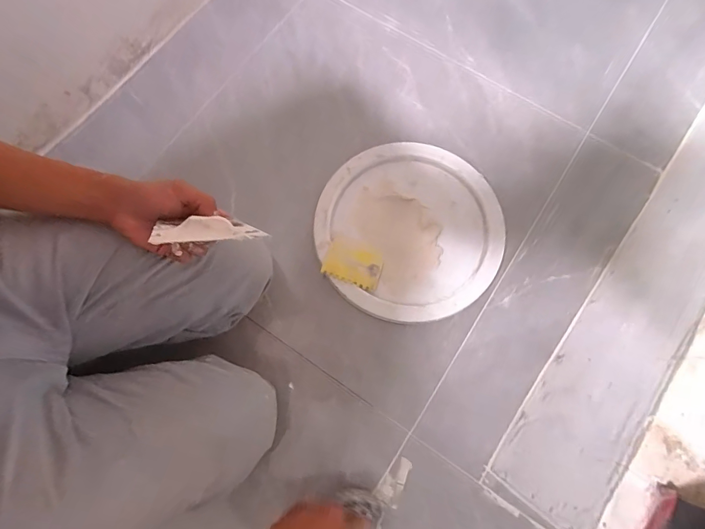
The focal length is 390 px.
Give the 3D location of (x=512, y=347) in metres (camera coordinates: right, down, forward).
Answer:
(0.249, 0.129, 0.600)

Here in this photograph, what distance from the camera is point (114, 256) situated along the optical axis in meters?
0.451

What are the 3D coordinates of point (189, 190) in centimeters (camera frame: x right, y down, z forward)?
(-17.3, -7.8, 40.9)

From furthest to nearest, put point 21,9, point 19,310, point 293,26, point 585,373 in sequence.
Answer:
point 293,26
point 21,9
point 585,373
point 19,310

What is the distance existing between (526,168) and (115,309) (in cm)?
66.0

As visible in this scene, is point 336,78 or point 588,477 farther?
point 336,78

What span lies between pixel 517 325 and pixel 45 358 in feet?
1.958

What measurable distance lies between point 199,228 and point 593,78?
833mm

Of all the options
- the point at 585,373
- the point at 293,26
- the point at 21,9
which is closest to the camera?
the point at 585,373

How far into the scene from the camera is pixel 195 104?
73.6 centimetres

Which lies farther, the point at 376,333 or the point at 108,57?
the point at 108,57

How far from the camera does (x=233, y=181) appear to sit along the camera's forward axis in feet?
2.200

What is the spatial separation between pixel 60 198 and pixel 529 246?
0.638 metres

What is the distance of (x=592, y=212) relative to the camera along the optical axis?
0.655 metres

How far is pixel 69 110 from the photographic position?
668 millimetres

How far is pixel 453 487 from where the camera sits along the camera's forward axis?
21.72 inches

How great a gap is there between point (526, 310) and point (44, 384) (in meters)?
0.608

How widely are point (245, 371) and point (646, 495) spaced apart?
433 mm

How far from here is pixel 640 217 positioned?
0.639 metres

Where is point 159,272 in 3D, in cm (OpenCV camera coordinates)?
(-22.3, 1.0, 44.6)

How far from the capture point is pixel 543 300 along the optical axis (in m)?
0.596

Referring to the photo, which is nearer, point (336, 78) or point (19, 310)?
point (19, 310)

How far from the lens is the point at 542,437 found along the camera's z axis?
483mm
